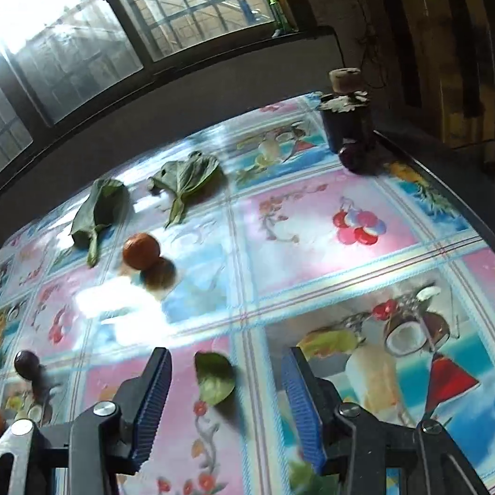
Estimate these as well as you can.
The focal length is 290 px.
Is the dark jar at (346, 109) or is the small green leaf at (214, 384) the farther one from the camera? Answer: the dark jar
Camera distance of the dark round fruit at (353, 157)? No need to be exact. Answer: approximately 24 cm
